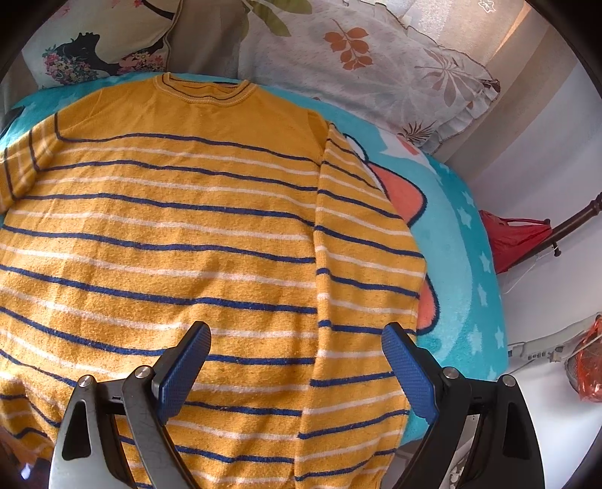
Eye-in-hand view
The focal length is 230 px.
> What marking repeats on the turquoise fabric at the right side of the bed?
It has small pale stars on it.
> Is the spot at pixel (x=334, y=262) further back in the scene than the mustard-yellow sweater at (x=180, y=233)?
yes
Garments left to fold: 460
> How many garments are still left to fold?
460 garments
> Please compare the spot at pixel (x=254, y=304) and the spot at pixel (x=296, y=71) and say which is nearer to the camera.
the spot at pixel (x=254, y=304)
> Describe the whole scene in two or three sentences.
A mustard-yellow long-sleeved top is laid out on a bed with a turquoise cover, with patterned pillows behind it. Two dark gripper fingers with blue pads reach in from the bottom of the view. A red bag and a dark rod can be seen on the right, near a white surface.
